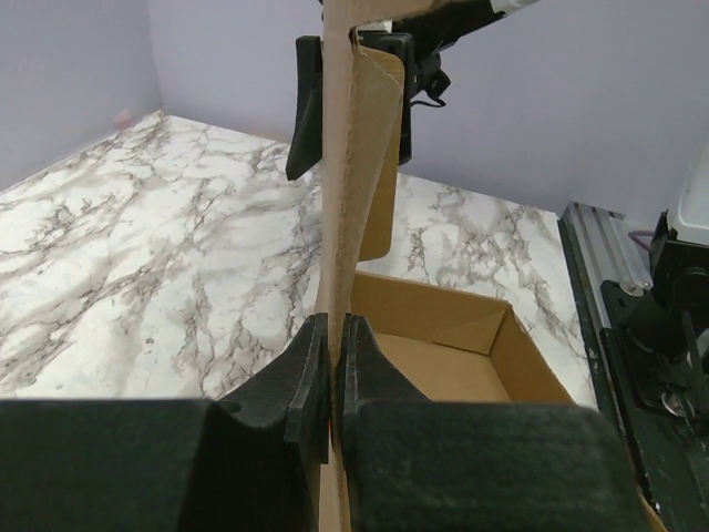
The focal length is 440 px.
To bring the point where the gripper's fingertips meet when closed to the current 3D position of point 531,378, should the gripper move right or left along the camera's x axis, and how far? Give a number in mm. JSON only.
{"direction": "right", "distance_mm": 146}

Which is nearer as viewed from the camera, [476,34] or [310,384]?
[310,384]

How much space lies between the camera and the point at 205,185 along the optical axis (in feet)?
1.986

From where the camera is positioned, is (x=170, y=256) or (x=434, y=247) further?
(x=434, y=247)

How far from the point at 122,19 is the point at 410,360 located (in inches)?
26.21

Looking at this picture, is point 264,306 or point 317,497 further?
point 264,306

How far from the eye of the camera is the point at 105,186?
0.566 meters

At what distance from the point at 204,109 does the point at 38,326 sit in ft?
1.710

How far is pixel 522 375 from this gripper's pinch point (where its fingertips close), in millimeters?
263

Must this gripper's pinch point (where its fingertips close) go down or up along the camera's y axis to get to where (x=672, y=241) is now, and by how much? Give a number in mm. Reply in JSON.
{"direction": "up", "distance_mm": 47}

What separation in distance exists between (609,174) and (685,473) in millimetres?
469

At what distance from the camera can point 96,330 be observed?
0.390 meters

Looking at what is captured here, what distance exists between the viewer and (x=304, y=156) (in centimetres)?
37.9

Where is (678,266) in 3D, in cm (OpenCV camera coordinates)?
(30.2, -0.5, 40.4)

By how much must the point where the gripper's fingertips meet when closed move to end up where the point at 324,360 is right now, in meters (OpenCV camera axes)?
(-0.002, 0.003, -0.042)

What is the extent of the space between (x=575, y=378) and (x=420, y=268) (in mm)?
207

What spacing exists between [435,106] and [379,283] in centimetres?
39.5

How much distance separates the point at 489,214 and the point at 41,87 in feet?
2.092

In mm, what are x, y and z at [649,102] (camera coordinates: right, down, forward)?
(414, -240, 610)

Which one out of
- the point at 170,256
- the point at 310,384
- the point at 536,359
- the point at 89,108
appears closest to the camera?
the point at 310,384

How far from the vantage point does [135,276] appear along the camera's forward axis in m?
0.450

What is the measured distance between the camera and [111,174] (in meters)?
0.591

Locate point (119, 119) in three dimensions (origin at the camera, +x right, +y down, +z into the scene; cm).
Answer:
(-39.0, -24.8, 70.0)

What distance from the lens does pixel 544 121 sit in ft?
2.160

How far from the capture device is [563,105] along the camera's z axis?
639 millimetres

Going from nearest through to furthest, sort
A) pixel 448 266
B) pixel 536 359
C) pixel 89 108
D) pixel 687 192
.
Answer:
pixel 536 359
pixel 687 192
pixel 448 266
pixel 89 108

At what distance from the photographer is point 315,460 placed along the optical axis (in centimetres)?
8.7
